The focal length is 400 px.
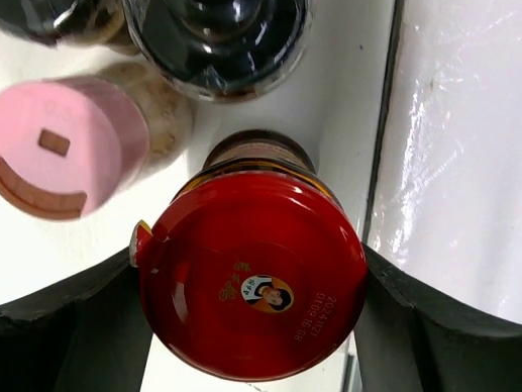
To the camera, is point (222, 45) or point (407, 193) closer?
point (222, 45)

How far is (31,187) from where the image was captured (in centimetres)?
13.3

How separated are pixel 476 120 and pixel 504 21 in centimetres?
5.5

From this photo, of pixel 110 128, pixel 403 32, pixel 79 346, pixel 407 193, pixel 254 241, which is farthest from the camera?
pixel 407 193

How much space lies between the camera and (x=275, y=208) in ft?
0.34

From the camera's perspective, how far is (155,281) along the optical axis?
10.9cm

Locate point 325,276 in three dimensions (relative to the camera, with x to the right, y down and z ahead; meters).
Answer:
(0.018, 0.022, 0.109)

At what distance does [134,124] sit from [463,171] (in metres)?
0.20

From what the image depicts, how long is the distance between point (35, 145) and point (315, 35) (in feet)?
0.50

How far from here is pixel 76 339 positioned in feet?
0.27

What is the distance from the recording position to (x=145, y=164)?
154 millimetres

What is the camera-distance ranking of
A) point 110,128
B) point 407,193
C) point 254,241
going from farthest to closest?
point 407,193, point 110,128, point 254,241

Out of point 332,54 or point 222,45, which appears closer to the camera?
point 222,45

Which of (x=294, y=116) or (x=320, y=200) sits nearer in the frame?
(x=320, y=200)

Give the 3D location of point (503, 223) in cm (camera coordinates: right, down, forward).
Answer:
(15.8, 1.8, 25.2)

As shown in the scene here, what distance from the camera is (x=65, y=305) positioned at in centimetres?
8.2

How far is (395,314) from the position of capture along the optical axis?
0.288 feet

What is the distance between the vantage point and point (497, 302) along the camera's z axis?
26.9 centimetres

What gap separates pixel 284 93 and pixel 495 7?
0.12m

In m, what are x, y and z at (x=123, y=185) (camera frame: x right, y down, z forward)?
(-0.047, -0.004, 0.138)

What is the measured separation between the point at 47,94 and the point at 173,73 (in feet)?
0.13

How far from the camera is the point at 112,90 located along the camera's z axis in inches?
5.38

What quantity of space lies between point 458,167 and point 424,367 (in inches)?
7.81
